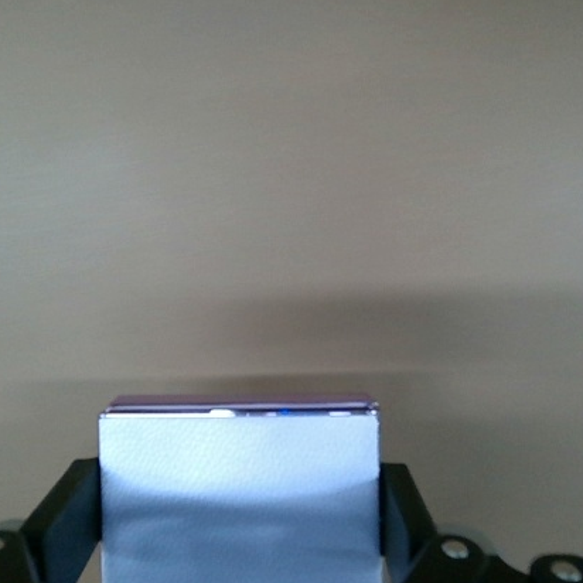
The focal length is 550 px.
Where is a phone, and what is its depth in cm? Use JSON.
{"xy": [242, 500], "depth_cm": 13.8}
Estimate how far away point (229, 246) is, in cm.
22.0
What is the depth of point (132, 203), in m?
0.217
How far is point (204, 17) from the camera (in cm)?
21.7
